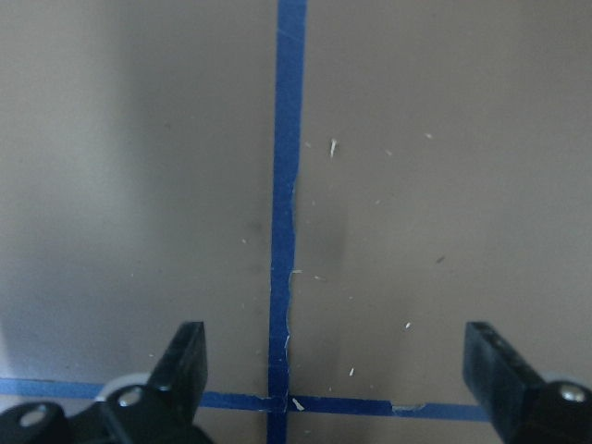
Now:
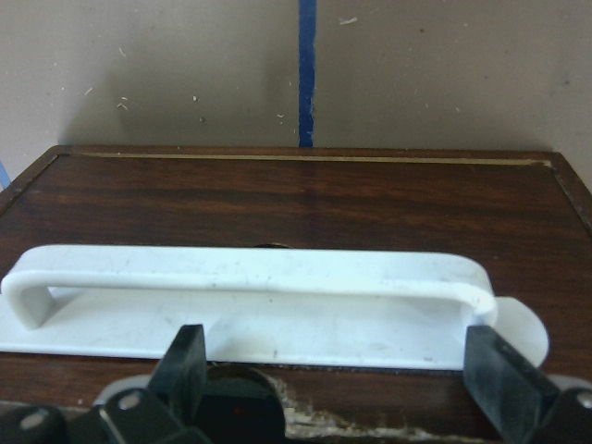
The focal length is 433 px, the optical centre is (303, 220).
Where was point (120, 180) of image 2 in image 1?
out of view
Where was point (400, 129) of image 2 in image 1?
out of view
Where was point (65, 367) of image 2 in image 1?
out of view
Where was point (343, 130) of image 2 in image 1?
out of view
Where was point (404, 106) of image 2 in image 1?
out of view
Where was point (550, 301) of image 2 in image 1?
out of view
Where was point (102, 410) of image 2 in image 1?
on the gripper
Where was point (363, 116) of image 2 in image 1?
out of view
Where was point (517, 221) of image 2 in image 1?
out of view
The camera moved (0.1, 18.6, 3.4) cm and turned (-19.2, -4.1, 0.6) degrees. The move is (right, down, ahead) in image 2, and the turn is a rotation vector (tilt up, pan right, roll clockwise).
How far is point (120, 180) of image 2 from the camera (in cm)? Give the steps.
Match in image 1: out of view, so can't triangulate
Depth ≈ 27.2 cm
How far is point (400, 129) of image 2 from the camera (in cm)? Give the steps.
Match in image 1: out of view, so can't triangulate
Depth ≈ 27.9 cm
